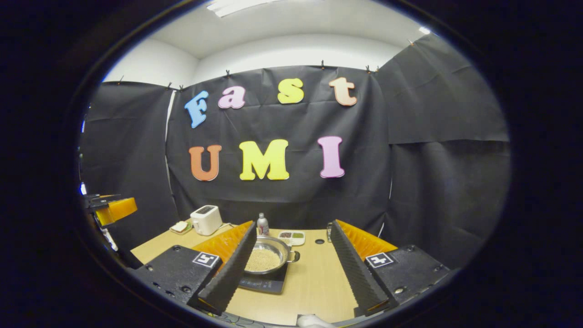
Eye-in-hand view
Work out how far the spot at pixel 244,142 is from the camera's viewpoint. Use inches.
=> 40.1in
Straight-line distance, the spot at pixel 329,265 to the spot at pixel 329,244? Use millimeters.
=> 191mm
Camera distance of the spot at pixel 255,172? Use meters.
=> 1.018m
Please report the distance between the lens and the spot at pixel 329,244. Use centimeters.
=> 69.5cm
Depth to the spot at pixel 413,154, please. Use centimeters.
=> 65.5cm
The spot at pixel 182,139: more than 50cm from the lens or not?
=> yes
